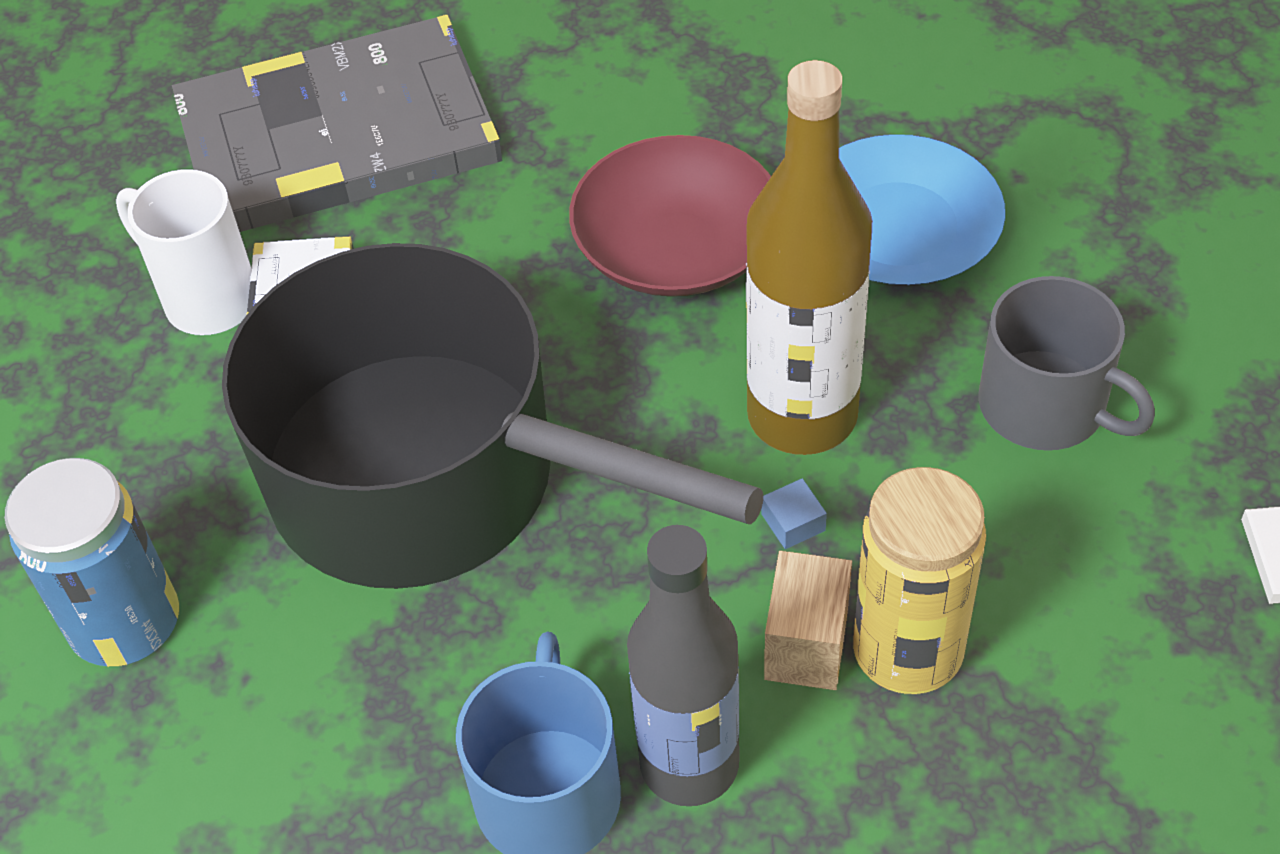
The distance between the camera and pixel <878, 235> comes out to 1.33m.
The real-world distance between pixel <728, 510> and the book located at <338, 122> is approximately 0.55m.
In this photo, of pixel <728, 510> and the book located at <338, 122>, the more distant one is the book located at <338, 122>.
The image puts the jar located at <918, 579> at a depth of 1.00m.
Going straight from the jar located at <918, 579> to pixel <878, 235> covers 0.40m.
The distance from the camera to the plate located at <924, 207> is 1.35m.
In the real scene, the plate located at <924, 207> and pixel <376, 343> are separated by 0.42m, point to point.
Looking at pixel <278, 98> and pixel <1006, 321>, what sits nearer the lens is pixel <1006, 321>.
